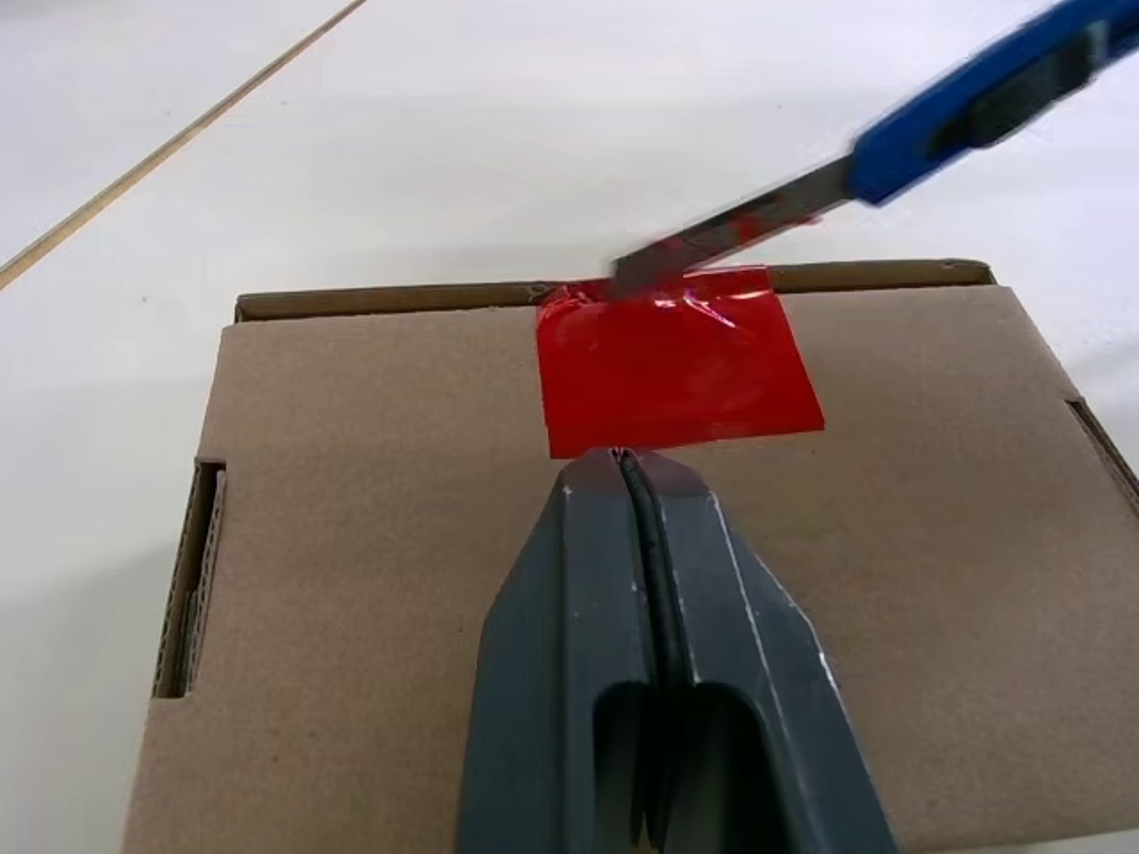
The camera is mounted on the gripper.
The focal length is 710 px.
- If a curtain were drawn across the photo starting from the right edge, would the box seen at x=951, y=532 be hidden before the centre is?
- yes
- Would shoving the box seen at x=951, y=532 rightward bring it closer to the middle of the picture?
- no
